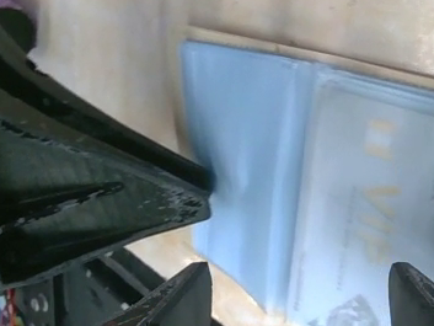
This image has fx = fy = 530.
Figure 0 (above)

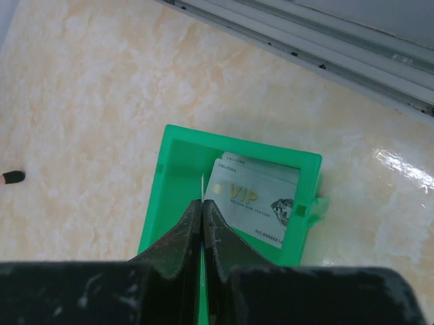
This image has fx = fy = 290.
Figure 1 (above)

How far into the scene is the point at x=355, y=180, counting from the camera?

Estimated at 23.5 cm.

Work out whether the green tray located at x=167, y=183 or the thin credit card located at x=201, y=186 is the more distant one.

The thin credit card is further away.

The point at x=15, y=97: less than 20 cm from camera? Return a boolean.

false

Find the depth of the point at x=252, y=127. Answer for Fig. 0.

Depth: 20.2 cm.

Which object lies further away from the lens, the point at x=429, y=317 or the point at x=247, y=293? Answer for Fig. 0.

The point at x=247, y=293.

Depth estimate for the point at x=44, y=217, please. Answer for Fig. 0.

The depth is 20.2 cm.

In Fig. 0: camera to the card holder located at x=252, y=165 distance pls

Estimated at 20.5 cm.

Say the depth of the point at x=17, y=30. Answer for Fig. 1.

That's 49.6 cm.

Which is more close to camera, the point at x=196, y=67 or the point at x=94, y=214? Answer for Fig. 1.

Pretty sure it's the point at x=196, y=67.

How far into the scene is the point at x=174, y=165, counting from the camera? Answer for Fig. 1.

Its depth is about 23.4 cm.

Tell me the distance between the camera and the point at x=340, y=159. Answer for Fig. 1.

Estimated at 24.1 cm.

